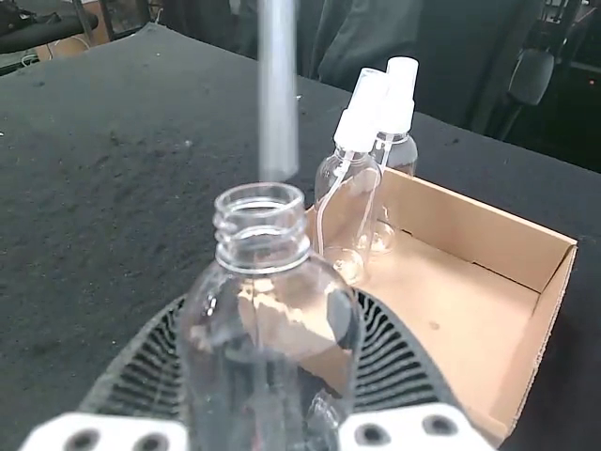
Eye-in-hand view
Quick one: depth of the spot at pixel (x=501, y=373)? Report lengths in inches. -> 10.0 in
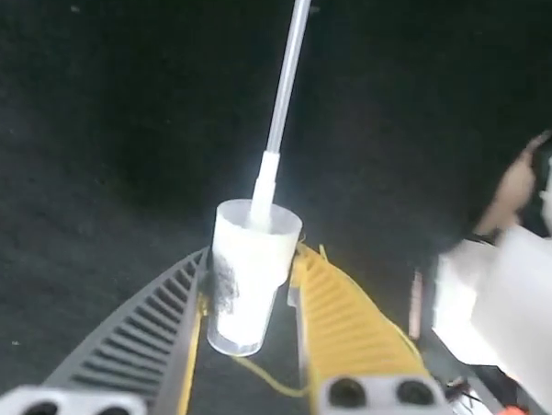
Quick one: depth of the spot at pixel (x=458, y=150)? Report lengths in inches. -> 5.6 in
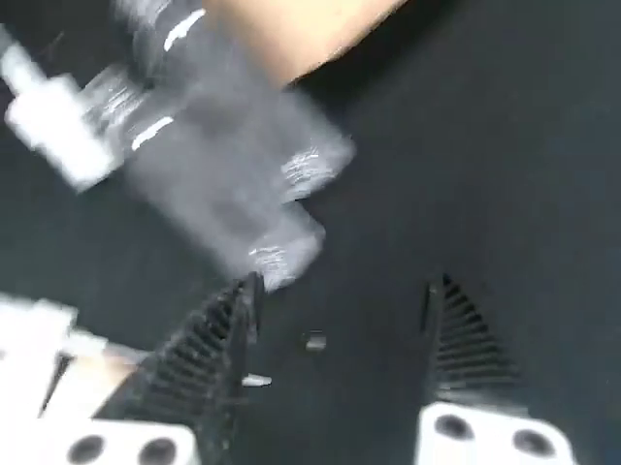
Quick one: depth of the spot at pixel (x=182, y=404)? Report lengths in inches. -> 3.5 in
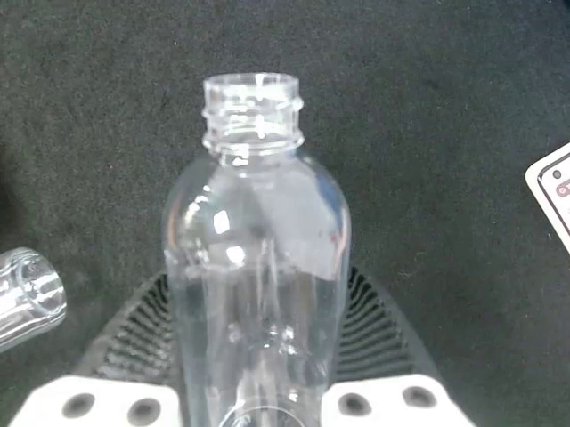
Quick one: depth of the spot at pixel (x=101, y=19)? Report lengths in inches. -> 8.7 in
